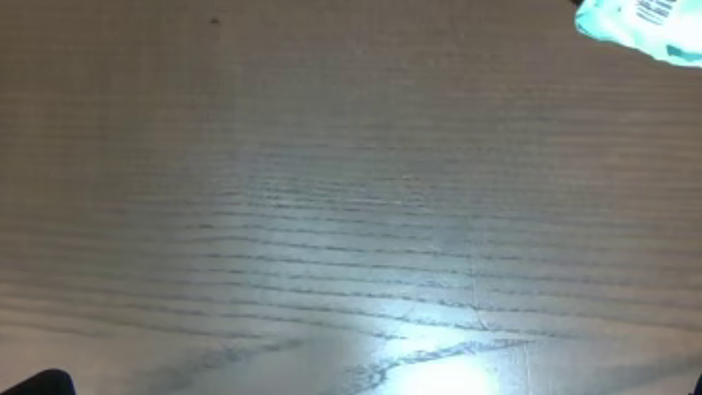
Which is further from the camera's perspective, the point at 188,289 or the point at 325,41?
the point at 188,289

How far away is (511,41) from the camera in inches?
9.91

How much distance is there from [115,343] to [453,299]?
0.521ft

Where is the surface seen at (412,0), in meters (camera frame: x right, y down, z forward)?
(0.025, -0.079, 0.250)

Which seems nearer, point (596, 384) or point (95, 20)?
point (95, 20)

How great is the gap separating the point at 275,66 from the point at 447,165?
0.08 metres

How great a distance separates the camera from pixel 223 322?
292 mm

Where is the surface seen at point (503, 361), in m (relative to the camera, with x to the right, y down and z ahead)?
(0.071, 0.076, 0.289)

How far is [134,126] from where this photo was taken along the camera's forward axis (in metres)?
0.27

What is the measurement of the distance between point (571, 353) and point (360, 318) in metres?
0.10

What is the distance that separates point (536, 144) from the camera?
0.859 ft

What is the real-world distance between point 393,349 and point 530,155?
0.354 ft

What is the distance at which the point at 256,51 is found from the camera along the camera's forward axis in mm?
259

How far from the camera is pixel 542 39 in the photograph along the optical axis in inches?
9.87

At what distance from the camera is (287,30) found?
0.26 metres

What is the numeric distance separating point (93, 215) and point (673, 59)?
248 millimetres

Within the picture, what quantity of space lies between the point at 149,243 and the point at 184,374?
0.07 meters

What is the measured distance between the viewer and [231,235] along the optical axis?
0.28m

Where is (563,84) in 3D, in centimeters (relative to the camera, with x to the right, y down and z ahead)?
(8.8, -4.7, 25.5)

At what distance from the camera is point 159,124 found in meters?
0.27
